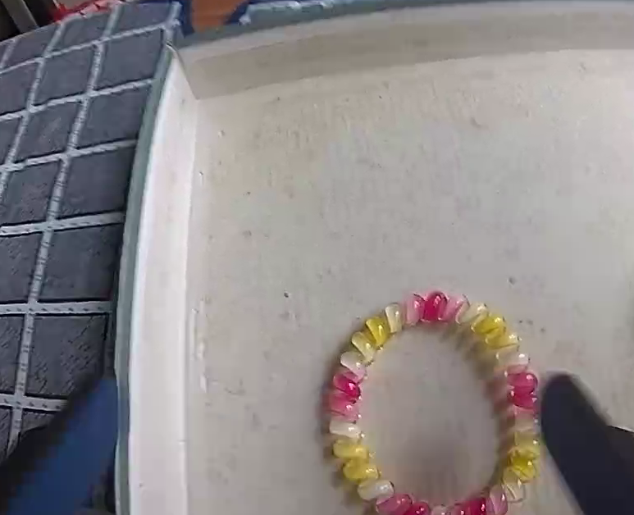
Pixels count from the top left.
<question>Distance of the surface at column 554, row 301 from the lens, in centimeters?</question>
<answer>15.3</answer>
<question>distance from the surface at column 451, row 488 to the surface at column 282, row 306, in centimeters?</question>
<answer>8.0</answer>
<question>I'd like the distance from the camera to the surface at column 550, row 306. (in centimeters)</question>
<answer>15.3</answer>
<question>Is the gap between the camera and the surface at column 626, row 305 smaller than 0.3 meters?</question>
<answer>yes</answer>
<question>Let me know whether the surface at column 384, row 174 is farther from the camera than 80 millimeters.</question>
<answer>yes</answer>
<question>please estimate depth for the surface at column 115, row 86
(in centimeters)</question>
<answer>23.9</answer>
